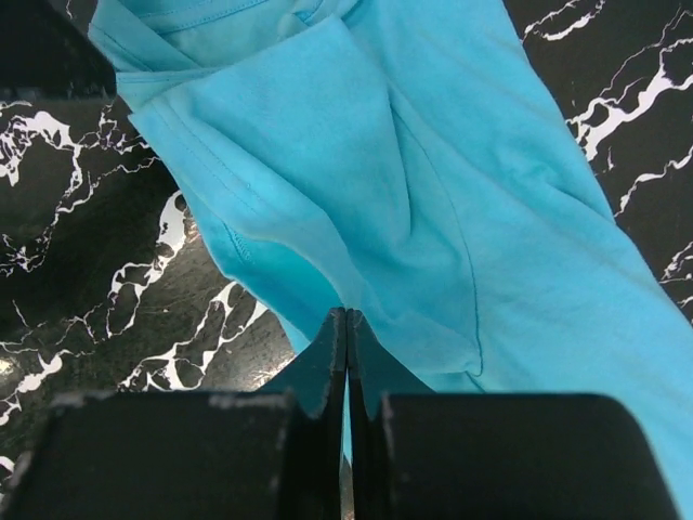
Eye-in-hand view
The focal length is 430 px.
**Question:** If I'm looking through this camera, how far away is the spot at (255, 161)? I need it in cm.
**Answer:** Around 19.0 cm.

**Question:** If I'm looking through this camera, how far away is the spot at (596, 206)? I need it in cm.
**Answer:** Around 20.8 cm.

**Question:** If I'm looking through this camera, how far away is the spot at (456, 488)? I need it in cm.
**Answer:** Around 3.0 cm.

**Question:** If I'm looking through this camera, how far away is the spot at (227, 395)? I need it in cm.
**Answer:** Around 3.4 cm.

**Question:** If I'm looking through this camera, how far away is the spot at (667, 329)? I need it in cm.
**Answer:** Around 20.8 cm.

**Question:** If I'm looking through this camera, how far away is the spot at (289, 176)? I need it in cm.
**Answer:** Around 19.9 cm.

